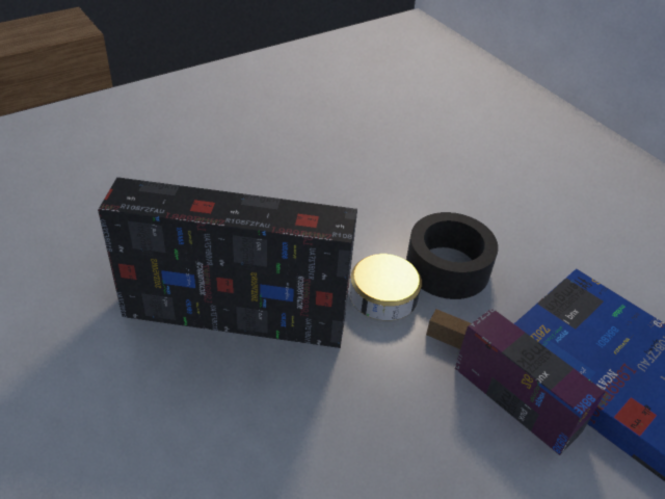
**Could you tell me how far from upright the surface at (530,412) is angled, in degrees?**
About 0 deg.

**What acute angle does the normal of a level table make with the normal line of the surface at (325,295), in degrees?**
About 90 deg.

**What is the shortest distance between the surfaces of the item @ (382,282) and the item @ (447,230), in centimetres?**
About 0.5 cm.

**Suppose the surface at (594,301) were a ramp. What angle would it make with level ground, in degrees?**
About 0 deg.

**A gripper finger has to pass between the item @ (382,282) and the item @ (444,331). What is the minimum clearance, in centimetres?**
About 2.7 cm.

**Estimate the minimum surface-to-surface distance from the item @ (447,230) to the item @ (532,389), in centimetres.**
About 7.9 cm.

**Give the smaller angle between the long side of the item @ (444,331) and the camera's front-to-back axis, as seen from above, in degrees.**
About 66 deg.

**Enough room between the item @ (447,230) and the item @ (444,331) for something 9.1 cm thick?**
No.

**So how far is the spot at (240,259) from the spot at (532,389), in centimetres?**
About 32.2 cm.

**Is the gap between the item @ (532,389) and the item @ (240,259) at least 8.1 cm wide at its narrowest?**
Yes.

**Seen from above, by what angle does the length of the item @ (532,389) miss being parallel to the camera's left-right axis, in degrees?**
About 48 deg.

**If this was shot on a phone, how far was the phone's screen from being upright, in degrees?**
About 44 deg.

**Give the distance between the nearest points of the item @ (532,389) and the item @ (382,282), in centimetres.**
About 8.6 cm.

